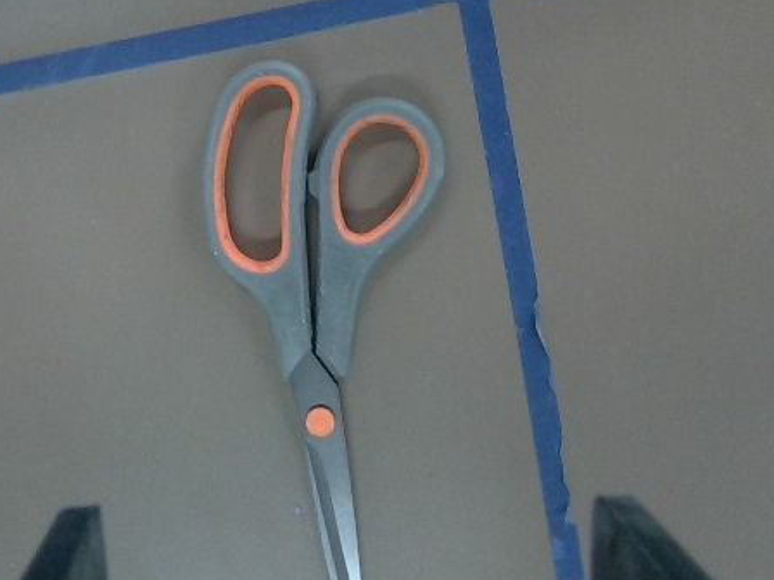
Prompt: How much higher or lower than the tool line is the scissors located at <311, 330>, as seen by the wrist camera, in inches?
Response: up 0.5 inches

Prompt: If the gripper moves 2 inches in the direction it points, is it still short of the scissors located at <311, 330>, or not? (Y/N)
Response: Y

